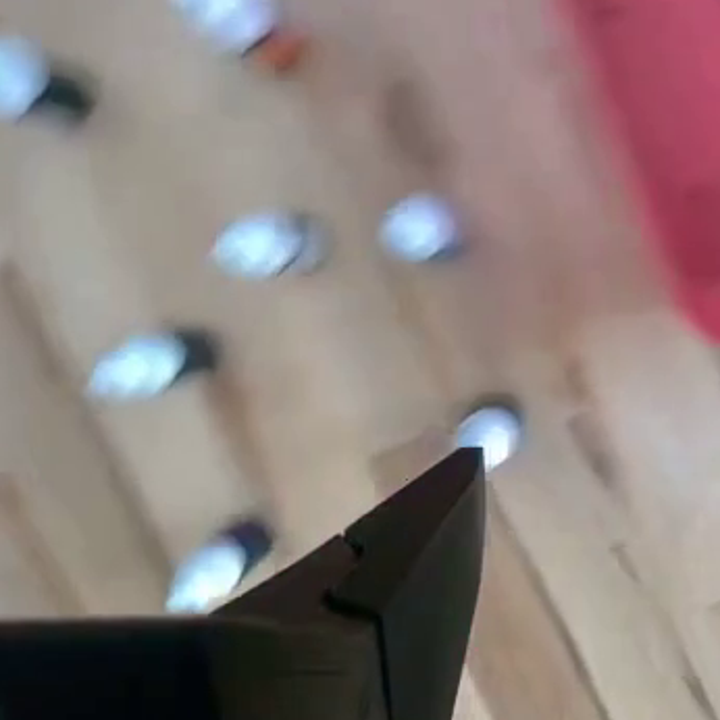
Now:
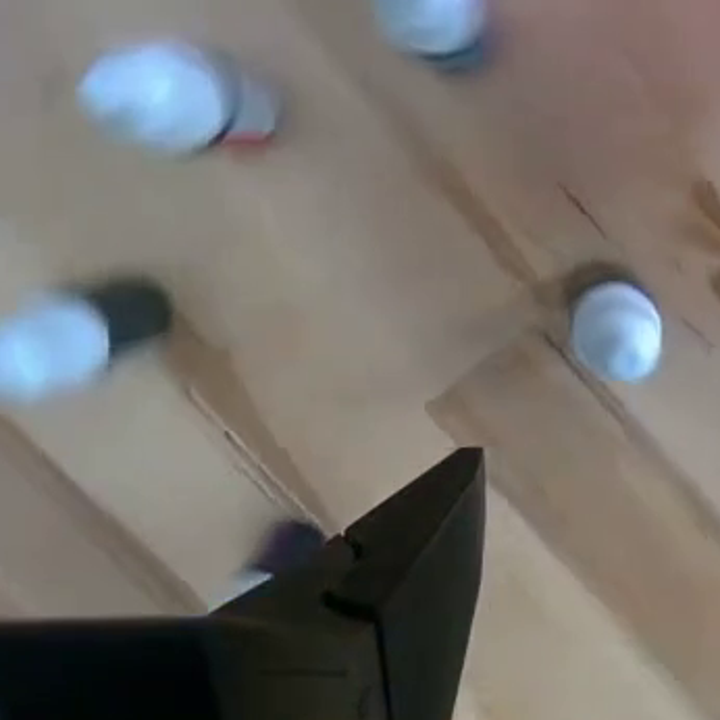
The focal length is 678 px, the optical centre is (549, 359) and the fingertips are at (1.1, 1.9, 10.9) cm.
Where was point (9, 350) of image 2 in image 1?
[129, 365]
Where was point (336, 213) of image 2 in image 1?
[342, 326]
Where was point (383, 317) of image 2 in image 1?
[355, 395]
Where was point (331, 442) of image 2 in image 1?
[296, 469]
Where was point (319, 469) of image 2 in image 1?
[282, 486]
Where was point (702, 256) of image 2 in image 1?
[564, 407]
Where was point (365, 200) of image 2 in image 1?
[362, 323]
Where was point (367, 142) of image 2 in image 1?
[372, 289]
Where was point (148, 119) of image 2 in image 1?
[249, 260]
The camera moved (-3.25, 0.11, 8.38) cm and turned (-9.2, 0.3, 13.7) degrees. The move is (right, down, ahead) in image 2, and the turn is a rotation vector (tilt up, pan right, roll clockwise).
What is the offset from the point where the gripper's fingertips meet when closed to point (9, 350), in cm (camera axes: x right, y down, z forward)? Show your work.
Same point in image 1: (129, 365)
Lens distortion: small
Without the rotation = (129, 365) rotated by (9.2, -0.3, -13.7) degrees = (125, 357)
Parallax in x = 125 - 9 = 116 px
Pixels from centre = 125 - 549 = -424 px
Depth = (focal length * move right - pixels from centre * move ahead) / parallax = (678 * (-3.25) - (-424) * 8.38) / 116 = (-2203.5 - (-3553.12)) / 116 = 1349.62 / 116 = 11.6 cm
Right of the camera: about -9.4 cm
Down from the camera: about -0.2 cm
Offset = (right, down, depth) - fingertips = (-9.4, -0.2, 11.6) - (1.1, 1.9, 10.9) = (-10.5, -2.1, 0.7) cm
Between the fingers? no
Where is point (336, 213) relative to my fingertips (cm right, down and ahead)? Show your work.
Same point in image 1: (342, 326)
Lens distortion: small
Without the rotation = (342, 326) rotated by (9.2, -0.3, -13.7) degrees = (320, 268)
Parallax in y = 268 - 213 = 55 px
Pixels from centre = 268 - 359 = -91 px
Depth = (focal length * move down - pixels from centre * move ahead) / parallax = (678 * 0.11 - (-91) * 8.38) / 55 = (74.58 - (-762.58)) / 55 = 837.16 / 55 = 15.2 cm
Right of the camera = (x - centre x) * depth / focal length = (336 - 549) * 15.2 / 678 = -4.8 cm
Down from the camera = (y - centre y) * depth / focal length = (213 - 359) * 15.2 / 678 = -3.3 cm
Offset = (right, down, depth) - fingertips = (-4.8, -3.3, 15.2) - (1.1, 1.9, 10.9) = (-5.9, -5.2, 4.3) cm
Between the fingers? no
